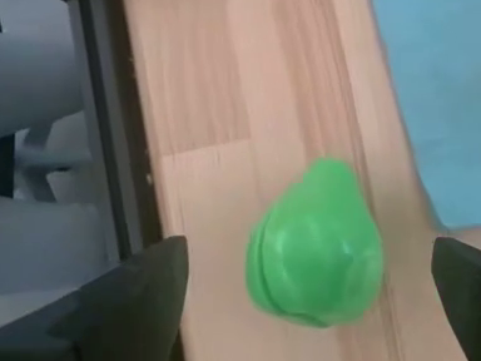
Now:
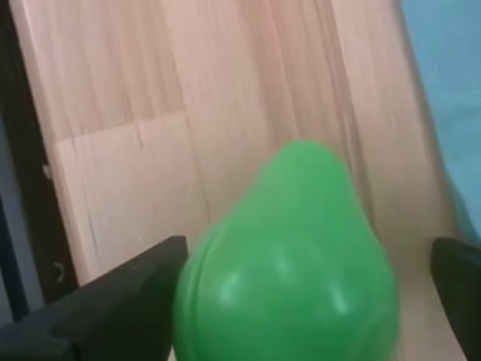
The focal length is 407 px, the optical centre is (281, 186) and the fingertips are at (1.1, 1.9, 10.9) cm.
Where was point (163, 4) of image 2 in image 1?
[239, 69]
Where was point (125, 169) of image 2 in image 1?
[208, 177]
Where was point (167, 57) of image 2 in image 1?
[240, 103]
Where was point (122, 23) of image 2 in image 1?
[211, 80]
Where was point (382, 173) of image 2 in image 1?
[380, 184]
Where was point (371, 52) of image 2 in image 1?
[374, 104]
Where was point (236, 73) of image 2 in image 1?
[285, 116]
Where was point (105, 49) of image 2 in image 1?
[199, 96]
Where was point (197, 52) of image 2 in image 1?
[260, 100]
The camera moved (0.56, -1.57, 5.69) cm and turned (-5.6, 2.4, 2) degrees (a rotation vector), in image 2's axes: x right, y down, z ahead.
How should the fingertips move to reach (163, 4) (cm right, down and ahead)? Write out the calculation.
Same point in image 1: (239, 69)
Lens distortion: small
With the camera's turn undone = (239, 69) rotated by (5.6, -2.4, -2) degrees = (215, 26)
Parallax in x = 215 − 163 = 52 px
Pixels from centre = 215 − 281 = -66 px
Depth = (focal length × move right − pixels from centre × move ahead) ÷ parallax = (407 × 0.56 − (-66) × 5.69) ÷ 52 = (227.92 − (-375.54)) ÷ 52 = 603.46 ÷ 52 = 11.6 cm
Right of the camera = (x − centre x) × depth ÷ focal length = (163 − 281) × 11.6 ÷ 407 = -3.4 cm
Down from the camera = (y − centre y) × depth ÷ focal length = (4 − 186) × 11.6 ÷ 407 = -5.2 cm
Offset = (right, down, depth) − fingertips = (-3.4, -5.2, 11.6) − (1.1, 1.9, 10.9) = (-4.5, -7.1, 0.7) cm
Between the fingers? no
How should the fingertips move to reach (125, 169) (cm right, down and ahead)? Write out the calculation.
Same point in image 1: (208, 177)
Lens distortion: small
With the camera's turn undone = (208, 177) rotated by (5.6, -2.4, -2) degrees = (189, 140)
Parallax in x = 189 − 125 = 64 px
Pixels from centre = 189 − 281 = -92 px
Depth = (focal length × move right − pixels from centre × move ahead) ÷ parallax = (407 × 0.56 − (-92) × 5.69) ÷ 64 = (227.92 − (-523.48)) ÷ 64 = 751.4 ÷ 64 = 11.7 cm
Right of the camera = (x − centre x) × depth ÷ focal length = (125 − 281) × 11.7 ÷ 407 = -4.5 cm
Down from the camera = (y − centre y) × depth ÷ focal length = (169 − 186) × 11.7 ÷ 407 = -0.5 cm
Offset = (right, down, depth) − fingertips = (-4.5, -0.5, 11.7) − (1.1, 1.9, 10.9) = (-5.6, -2.4, 0.8) cm
Between the fingers? no
